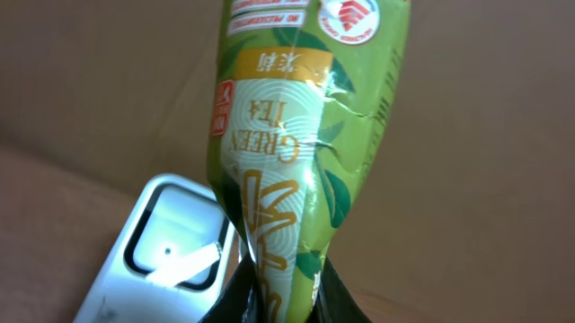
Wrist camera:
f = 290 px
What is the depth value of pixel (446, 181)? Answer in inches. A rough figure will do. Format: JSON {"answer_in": 15}
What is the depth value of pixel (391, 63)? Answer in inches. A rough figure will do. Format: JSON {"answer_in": 3}
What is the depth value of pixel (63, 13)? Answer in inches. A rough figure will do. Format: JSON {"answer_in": 10}
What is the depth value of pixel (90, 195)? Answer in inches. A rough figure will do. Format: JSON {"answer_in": 12}
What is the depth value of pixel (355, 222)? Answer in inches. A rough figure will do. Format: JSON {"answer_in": 15}
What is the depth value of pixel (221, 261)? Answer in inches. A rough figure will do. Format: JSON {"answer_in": 9}
